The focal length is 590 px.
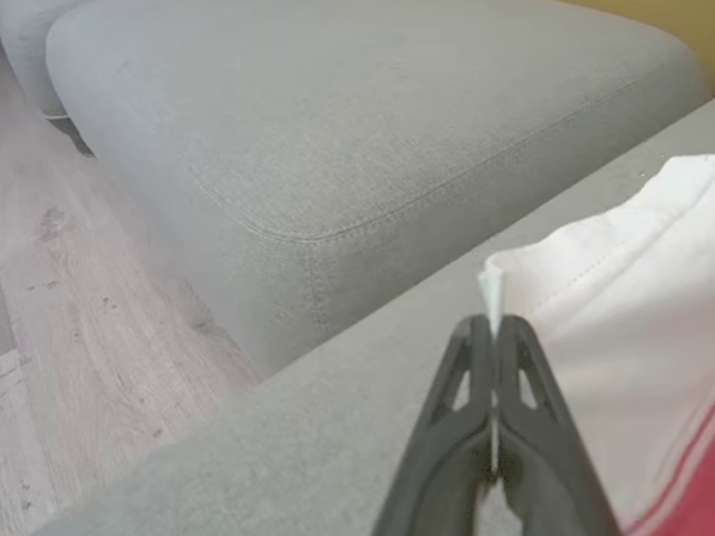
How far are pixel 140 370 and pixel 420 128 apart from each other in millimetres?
596

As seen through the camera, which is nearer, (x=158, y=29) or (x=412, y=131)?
(x=412, y=131)

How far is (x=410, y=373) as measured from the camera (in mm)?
273

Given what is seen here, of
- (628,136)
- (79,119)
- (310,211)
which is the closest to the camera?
(310,211)

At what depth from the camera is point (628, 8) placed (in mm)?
710

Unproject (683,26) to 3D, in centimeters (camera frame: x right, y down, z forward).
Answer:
(39.2, -29.9, 65.3)

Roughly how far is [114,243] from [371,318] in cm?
98.2

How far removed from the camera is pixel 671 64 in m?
0.58

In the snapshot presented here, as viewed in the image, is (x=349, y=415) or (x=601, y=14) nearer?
(x=349, y=415)

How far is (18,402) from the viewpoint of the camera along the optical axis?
92.4 centimetres

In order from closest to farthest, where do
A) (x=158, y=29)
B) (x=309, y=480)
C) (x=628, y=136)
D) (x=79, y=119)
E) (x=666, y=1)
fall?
1. (x=309, y=480)
2. (x=628, y=136)
3. (x=666, y=1)
4. (x=158, y=29)
5. (x=79, y=119)

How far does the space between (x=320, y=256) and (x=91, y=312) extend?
0.71m

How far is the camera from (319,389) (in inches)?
11.35

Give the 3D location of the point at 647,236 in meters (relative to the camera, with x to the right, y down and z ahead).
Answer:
(0.071, -0.008, 0.135)

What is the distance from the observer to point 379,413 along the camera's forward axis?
0.849 feet

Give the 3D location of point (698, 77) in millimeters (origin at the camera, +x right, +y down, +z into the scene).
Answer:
(380, -219, 600)

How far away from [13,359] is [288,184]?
71.1 centimetres

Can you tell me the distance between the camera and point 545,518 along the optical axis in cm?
6.4

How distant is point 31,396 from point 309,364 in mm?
755

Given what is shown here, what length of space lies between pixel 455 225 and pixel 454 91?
0.494 feet

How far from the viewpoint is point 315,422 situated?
27.0 cm

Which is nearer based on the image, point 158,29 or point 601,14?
point 601,14

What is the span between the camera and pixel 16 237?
1326 millimetres
